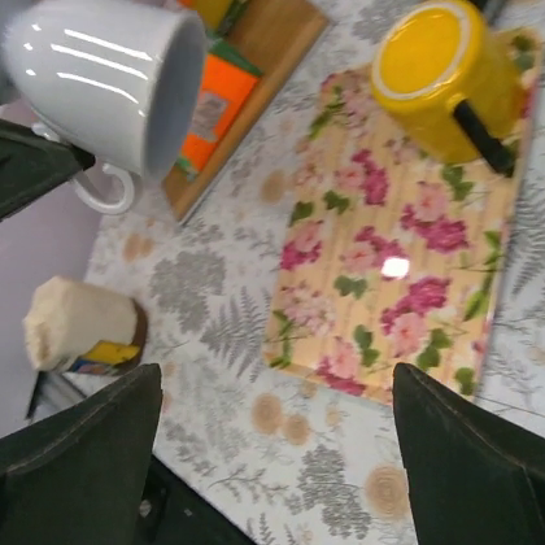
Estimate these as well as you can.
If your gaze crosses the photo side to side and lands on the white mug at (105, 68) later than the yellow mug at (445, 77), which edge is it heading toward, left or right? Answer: left
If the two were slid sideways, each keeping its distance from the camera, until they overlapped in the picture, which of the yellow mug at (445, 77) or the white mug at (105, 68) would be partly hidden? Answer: the yellow mug
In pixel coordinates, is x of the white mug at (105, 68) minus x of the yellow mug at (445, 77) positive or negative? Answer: negative
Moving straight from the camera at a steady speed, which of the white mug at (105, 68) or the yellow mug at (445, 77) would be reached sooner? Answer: the white mug
